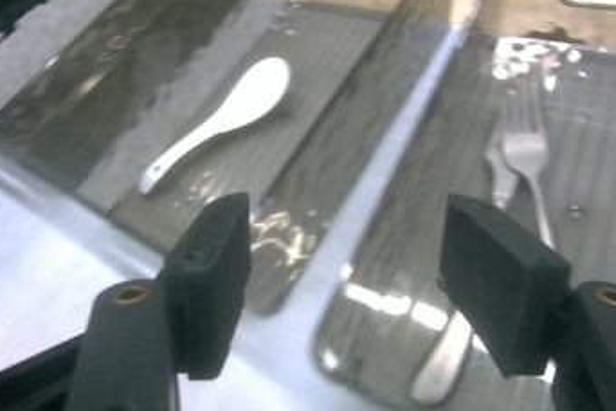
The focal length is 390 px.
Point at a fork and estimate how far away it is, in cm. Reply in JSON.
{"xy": [523, 141], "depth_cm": 23.6}
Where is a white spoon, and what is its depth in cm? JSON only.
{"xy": [256, 92], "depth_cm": 27.9}
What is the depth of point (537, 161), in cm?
22.7
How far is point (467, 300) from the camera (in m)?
0.087
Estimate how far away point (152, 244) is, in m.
0.248
